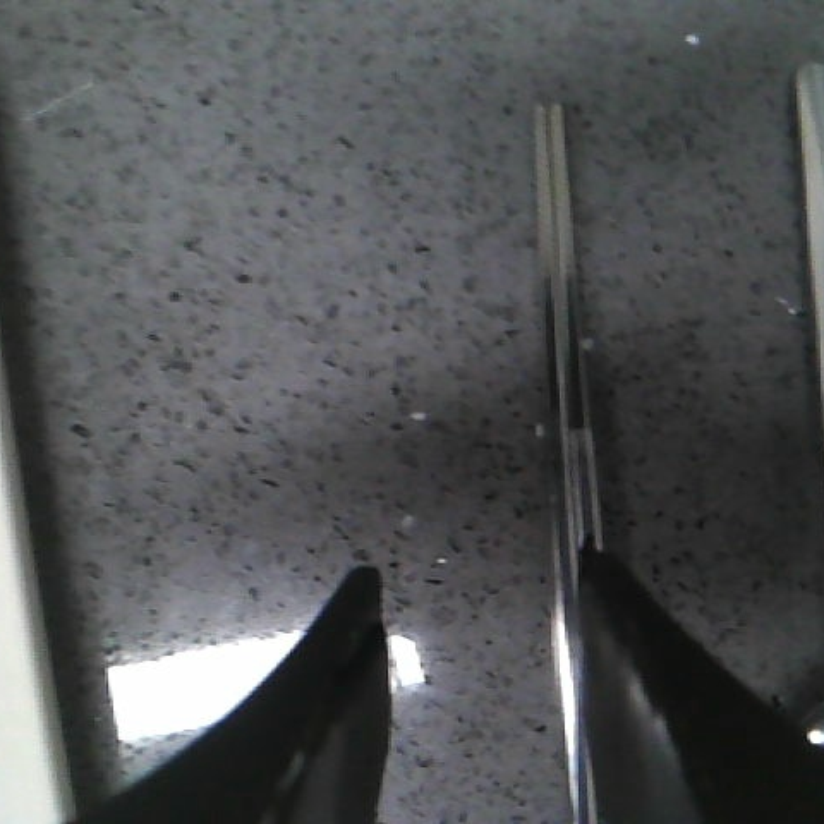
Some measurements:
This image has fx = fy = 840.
Going by the picture, should the slim shiny metal handle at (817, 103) be shifted right or left to make it less off-centre? left
Going by the picture, should the slim shiny metal handle be shifted left or right to make it more off-centre? right
